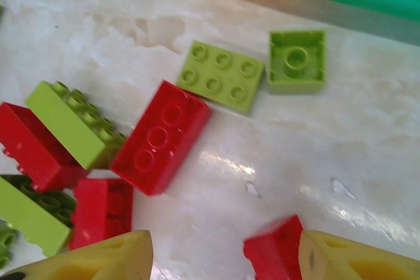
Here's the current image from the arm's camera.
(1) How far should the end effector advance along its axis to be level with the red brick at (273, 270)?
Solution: 25 mm
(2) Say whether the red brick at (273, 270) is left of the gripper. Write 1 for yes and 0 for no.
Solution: 0
